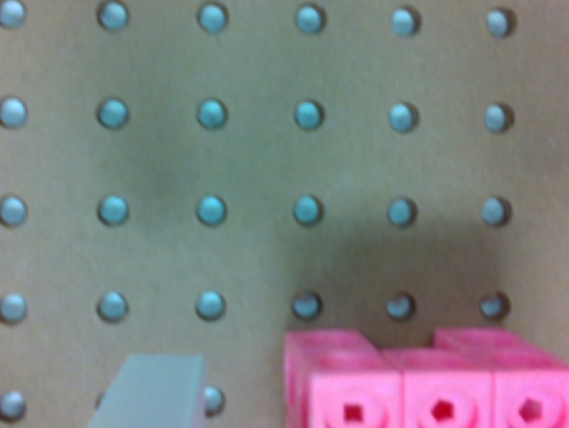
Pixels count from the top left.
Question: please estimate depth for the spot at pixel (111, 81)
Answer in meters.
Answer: 0.192 m

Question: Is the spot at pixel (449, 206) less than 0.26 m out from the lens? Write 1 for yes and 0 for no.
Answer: 1

